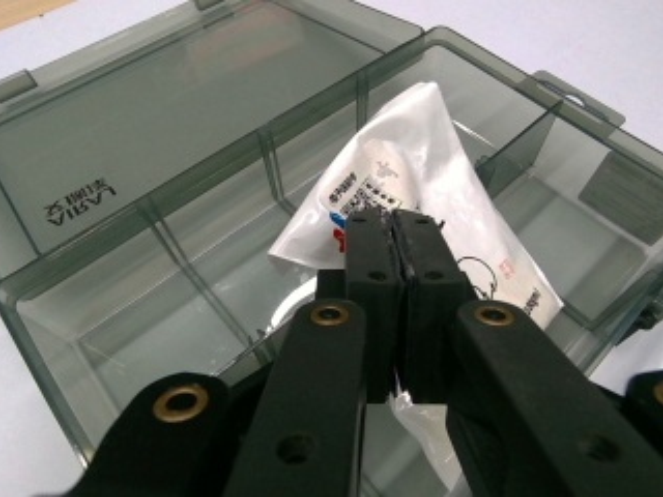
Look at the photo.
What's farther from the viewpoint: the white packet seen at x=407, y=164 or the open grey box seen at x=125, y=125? the open grey box
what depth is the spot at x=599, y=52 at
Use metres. 0.246 m
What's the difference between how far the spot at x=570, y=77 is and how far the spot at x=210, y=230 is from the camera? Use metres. 0.052 m
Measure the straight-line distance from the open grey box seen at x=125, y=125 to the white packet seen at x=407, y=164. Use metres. 0.164 m
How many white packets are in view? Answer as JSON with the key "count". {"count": 1}
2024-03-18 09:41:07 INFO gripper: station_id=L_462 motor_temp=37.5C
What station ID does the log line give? L_462
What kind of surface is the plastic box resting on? It is resting on a plain, pale, whitish surface.
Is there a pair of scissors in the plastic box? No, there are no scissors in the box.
